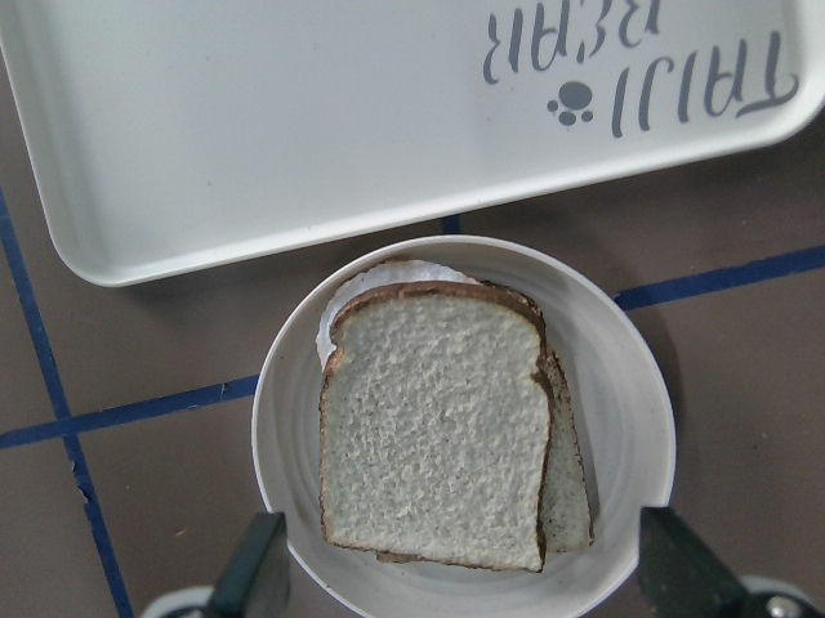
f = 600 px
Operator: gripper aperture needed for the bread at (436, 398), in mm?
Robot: 101 mm, roughly.
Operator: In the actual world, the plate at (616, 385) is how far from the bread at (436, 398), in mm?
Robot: Somewhere around 87 mm.
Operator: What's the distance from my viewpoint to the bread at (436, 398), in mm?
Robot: 260 mm or so.
